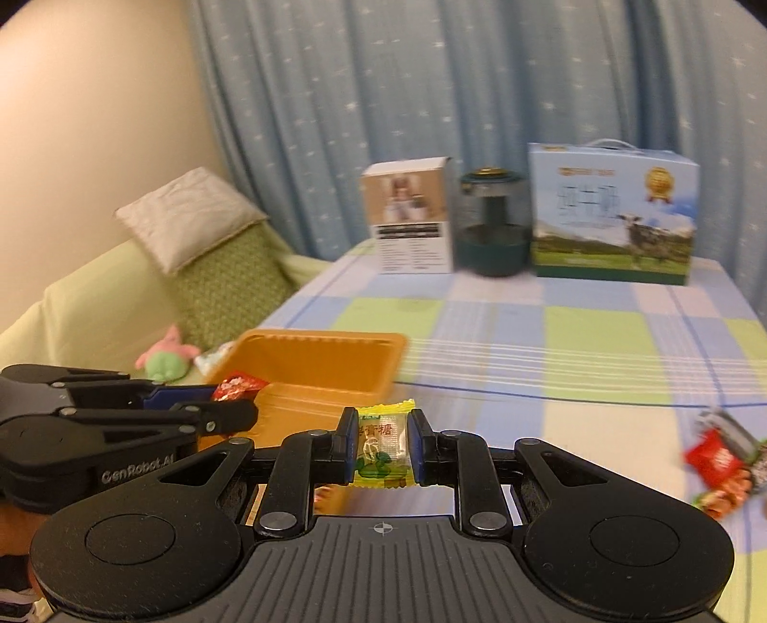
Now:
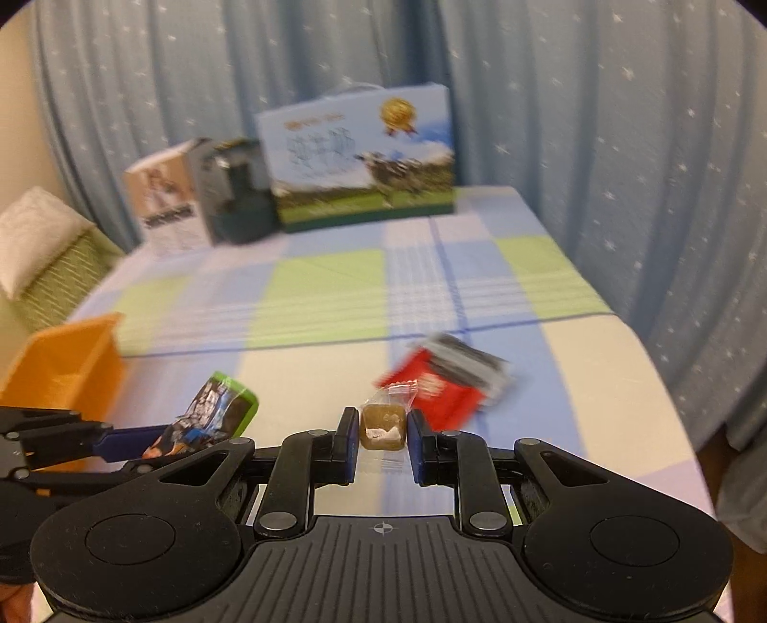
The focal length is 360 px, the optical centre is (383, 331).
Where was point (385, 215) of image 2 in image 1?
[630, 276]
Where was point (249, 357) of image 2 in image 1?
[550, 407]
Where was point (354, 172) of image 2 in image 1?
[613, 230]
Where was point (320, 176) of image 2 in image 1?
[583, 227]
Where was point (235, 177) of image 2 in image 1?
[493, 207]
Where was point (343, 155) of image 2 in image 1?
[608, 211]
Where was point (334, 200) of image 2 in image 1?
[591, 253]
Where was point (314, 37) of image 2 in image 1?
[539, 73]
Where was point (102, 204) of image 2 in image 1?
[274, 198]
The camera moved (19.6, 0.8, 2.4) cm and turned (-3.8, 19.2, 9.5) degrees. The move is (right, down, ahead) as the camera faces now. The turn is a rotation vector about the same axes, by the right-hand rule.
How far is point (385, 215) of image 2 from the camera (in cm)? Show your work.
In image 1: (630, 276)
Lens distortion: too large to triangulate
Depth ≈ 53.7 cm
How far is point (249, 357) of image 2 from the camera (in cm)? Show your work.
In image 1: (550, 407)
Lens distortion: too large to triangulate
Depth ≈ 34.7 cm
